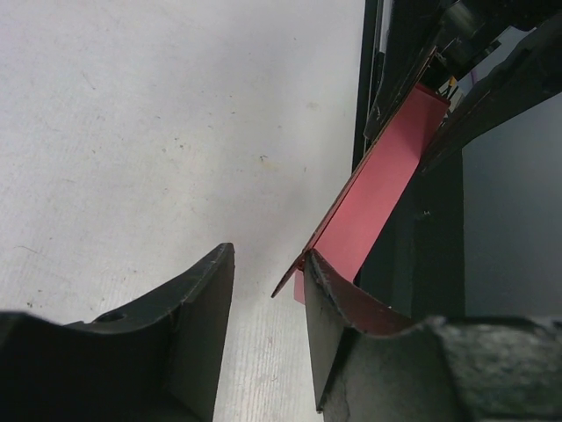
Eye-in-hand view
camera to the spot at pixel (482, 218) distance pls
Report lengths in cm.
The camera is 43.7 cm from the spot at pixel (482, 218).
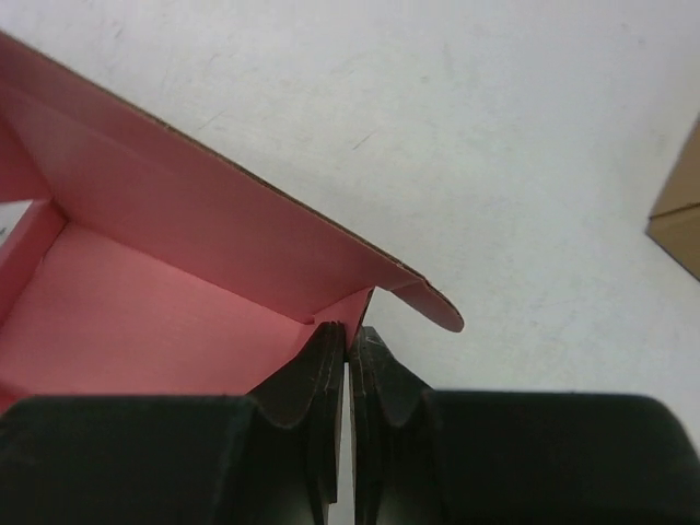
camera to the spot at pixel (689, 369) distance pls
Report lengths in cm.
The camera is 27.7 cm from the spot at pixel (689, 369).
